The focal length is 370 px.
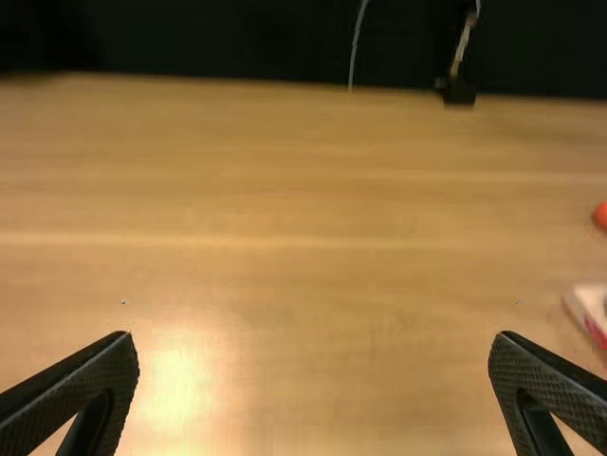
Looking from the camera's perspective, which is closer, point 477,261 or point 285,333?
point 285,333

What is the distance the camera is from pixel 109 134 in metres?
0.431

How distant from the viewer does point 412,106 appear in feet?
1.827

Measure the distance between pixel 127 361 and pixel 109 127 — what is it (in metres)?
0.442

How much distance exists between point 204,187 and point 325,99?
27.4 centimetres

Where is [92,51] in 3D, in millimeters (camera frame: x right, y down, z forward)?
(-317, -258, 544)

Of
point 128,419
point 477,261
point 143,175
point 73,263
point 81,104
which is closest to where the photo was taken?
point 128,419

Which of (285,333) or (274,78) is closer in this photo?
(285,333)

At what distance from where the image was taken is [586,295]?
0.266 metres

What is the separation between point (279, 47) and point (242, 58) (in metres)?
0.058

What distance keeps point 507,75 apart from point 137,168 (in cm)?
57.3

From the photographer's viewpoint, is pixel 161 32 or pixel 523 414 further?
pixel 161 32

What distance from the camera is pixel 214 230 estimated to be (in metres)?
0.320

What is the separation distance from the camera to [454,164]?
434 millimetres

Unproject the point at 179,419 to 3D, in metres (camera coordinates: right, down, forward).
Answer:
(-0.069, 0.106, 0.201)

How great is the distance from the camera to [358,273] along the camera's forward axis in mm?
293

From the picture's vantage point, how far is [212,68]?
56.5 cm

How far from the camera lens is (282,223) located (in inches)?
13.09

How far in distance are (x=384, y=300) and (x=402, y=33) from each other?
44.5cm

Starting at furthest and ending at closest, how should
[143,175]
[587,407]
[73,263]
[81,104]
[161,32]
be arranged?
[161,32] → [81,104] → [143,175] → [73,263] → [587,407]

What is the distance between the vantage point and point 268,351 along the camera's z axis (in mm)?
237

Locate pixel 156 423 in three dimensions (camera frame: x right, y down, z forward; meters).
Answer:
(-0.081, 0.107, 0.199)

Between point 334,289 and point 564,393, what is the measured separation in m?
0.220
